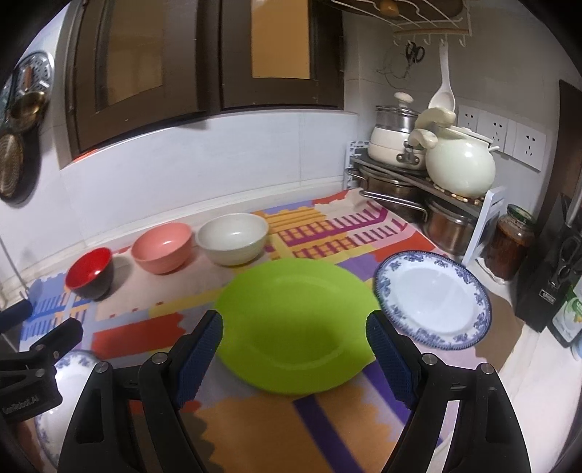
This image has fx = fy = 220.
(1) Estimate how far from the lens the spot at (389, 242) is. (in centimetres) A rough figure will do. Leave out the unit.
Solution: 44
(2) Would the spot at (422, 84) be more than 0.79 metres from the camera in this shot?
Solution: no
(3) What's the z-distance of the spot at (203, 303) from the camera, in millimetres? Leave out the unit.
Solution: 309
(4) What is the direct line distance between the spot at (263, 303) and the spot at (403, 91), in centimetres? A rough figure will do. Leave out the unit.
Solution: 61
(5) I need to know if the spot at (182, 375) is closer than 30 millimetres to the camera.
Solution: no
